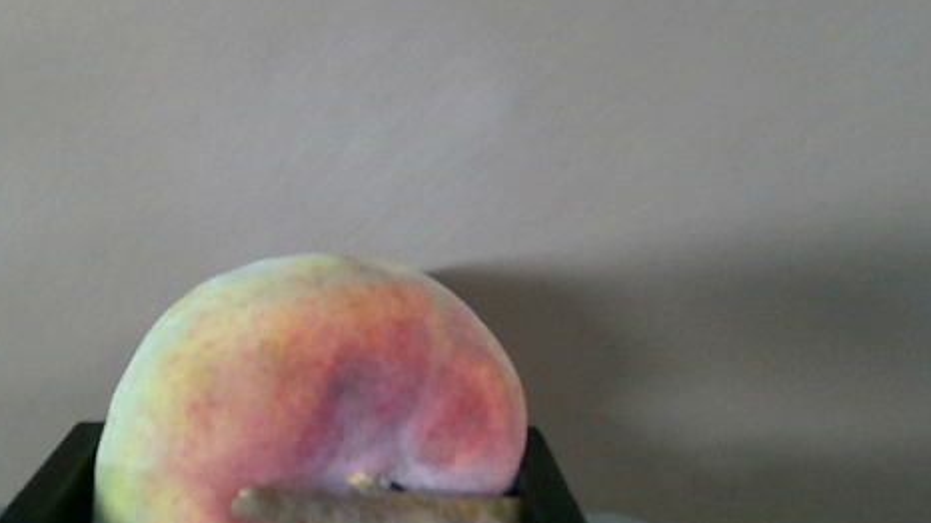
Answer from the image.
From the hand camera, give the peach at pixel column 300, row 370's vertical offset from the gripper centerline.
The peach at pixel column 300, row 370 is 3 cm up.
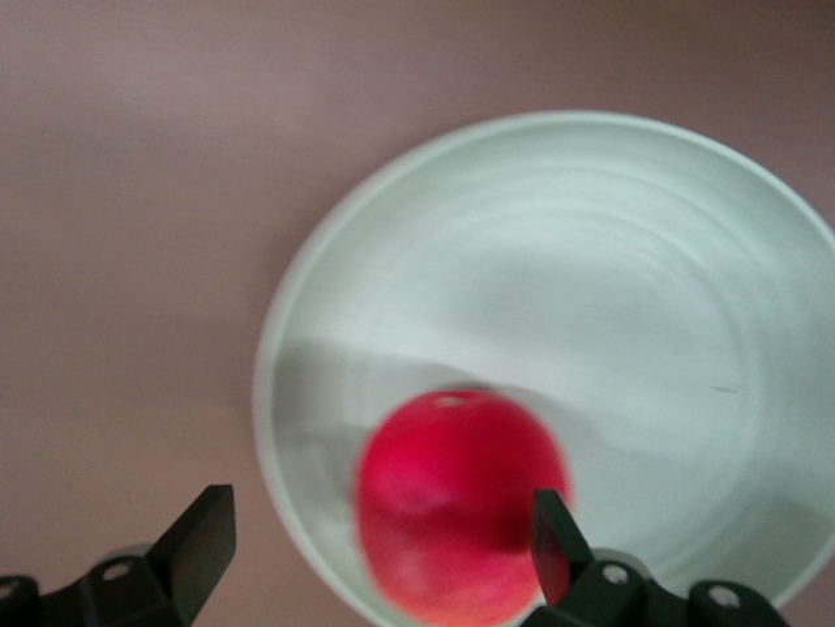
From the hand camera, give the plate at pixel column 607, row 268's vertical offset from the gripper centerline.
The plate at pixel column 607, row 268 is 7 cm up.
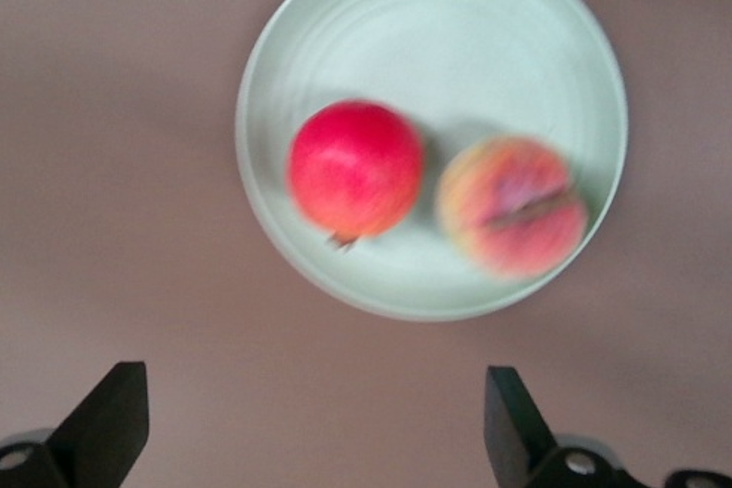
From the hand camera, give the plate at pixel column 447, row 29's vertical offset from the gripper centerline.
The plate at pixel column 447, row 29 is 12 cm up.
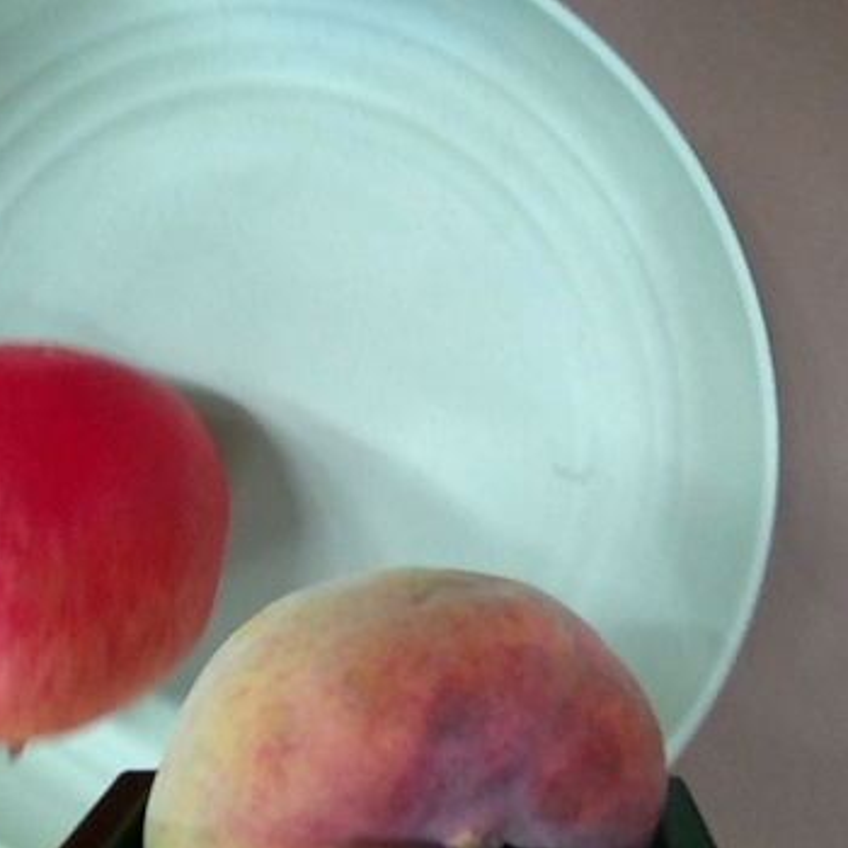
From the hand camera, give the plate at pixel column 262, row 146's vertical offset from the gripper centerline.
The plate at pixel column 262, row 146 is 12 cm up.
